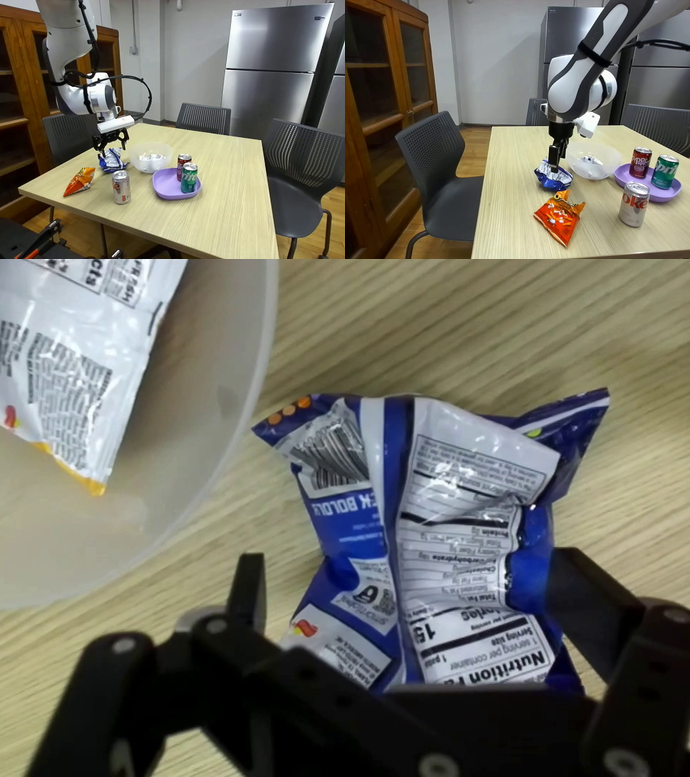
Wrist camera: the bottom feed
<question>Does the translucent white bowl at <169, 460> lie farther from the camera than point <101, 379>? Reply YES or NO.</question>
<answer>YES</answer>
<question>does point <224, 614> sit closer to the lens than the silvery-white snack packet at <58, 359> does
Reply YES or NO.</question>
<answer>YES</answer>
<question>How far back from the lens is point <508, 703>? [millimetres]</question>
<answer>92 millimetres</answer>
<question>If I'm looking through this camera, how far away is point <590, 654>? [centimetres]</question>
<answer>14.0 centimetres</answer>
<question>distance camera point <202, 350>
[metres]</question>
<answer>0.213 metres</answer>
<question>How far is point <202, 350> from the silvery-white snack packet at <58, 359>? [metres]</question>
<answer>0.055 metres</answer>
